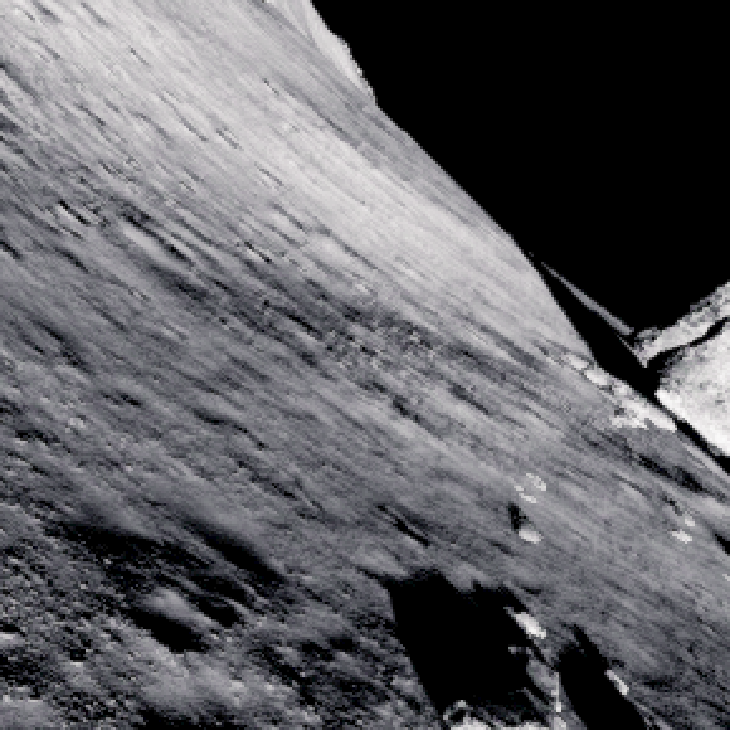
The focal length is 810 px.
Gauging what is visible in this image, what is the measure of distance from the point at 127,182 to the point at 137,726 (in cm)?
1491

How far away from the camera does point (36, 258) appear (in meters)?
12.2

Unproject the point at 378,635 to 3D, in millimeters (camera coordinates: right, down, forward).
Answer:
(135, 3141, 9236)

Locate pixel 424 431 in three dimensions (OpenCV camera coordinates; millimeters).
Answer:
(1170, 1411, 16825)

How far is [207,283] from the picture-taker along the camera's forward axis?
53.8 feet

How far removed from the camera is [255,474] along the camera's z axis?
10.9 m

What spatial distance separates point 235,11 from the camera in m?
40.4

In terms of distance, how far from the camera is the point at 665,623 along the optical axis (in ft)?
50.4

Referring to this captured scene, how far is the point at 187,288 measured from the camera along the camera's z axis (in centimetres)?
1546

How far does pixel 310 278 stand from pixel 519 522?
8795 mm

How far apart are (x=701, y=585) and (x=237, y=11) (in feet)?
114

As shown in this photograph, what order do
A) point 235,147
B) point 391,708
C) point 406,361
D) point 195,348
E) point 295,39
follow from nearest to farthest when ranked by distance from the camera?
point 391,708 < point 195,348 < point 406,361 < point 235,147 < point 295,39

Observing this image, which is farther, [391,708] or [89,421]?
[89,421]

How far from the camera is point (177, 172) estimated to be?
69.6ft

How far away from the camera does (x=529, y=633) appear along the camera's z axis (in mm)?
11760

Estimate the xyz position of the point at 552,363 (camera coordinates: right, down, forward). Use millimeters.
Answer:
(6395, 13, 28661)

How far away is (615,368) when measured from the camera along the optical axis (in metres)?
34.2

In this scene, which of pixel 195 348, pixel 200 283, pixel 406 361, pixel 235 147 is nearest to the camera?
pixel 195 348

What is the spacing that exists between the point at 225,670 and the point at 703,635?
12079mm

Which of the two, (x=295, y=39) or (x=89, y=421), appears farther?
(x=295, y=39)

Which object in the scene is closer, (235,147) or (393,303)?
(393,303)

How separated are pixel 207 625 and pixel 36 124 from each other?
13.9m

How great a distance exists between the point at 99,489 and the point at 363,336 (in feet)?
39.6
